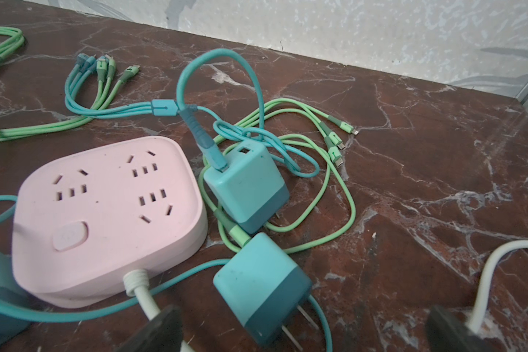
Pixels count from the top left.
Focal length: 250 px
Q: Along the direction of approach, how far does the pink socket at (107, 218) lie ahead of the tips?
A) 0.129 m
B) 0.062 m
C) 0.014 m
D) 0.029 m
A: B)
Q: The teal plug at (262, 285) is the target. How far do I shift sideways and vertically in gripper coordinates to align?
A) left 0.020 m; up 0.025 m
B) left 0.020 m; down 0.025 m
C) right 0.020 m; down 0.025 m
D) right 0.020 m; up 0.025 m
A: B)
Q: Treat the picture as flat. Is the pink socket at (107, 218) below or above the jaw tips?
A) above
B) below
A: A)
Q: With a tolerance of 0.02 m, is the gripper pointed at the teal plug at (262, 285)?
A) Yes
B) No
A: B)
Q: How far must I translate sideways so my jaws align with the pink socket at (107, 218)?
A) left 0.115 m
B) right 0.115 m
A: A)
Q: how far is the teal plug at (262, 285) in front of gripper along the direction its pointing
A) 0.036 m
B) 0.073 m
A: A)
